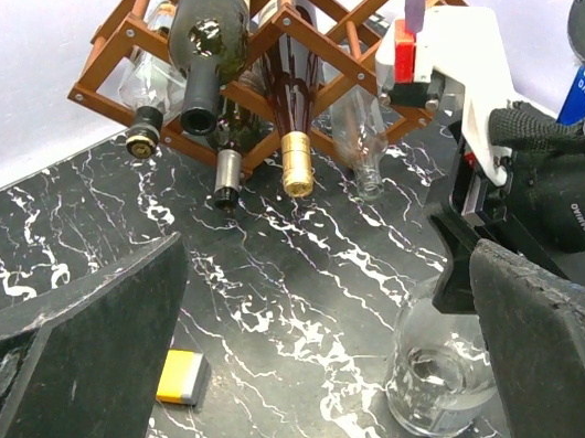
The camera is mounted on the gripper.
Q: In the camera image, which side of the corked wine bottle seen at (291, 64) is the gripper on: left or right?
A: right
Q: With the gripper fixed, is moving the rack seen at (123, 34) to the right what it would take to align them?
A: yes
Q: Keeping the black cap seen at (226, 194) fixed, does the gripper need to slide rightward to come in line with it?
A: no
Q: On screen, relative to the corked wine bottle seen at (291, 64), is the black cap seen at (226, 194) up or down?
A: down
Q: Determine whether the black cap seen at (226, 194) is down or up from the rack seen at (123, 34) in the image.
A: down
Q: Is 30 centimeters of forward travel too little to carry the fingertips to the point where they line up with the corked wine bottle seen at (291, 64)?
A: yes
